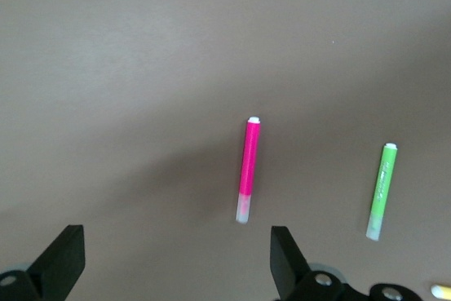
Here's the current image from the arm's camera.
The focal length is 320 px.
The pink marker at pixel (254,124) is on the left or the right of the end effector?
right
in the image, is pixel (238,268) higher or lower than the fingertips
lower
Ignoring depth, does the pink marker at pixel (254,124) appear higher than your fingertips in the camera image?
yes
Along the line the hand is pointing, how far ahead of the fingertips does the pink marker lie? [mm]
approx. 223 mm
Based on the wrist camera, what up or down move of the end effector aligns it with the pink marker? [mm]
up: 30 mm
